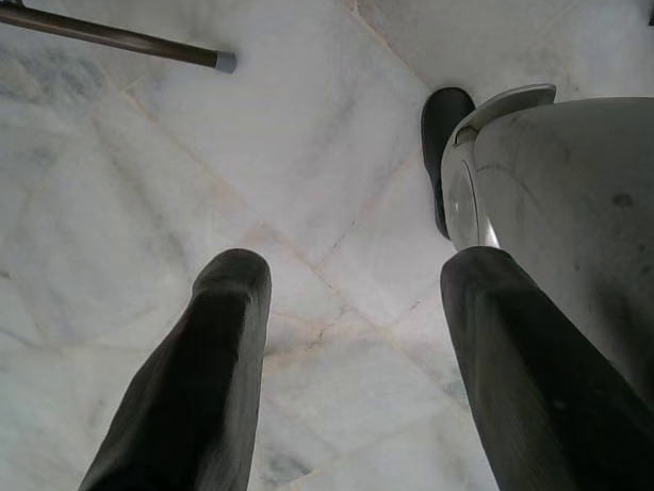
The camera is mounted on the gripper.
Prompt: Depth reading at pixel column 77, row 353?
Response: roughly 0.825 meters

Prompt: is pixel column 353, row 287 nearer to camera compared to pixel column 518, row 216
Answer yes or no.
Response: no

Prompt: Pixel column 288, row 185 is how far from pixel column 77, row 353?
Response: roughly 0.555 meters

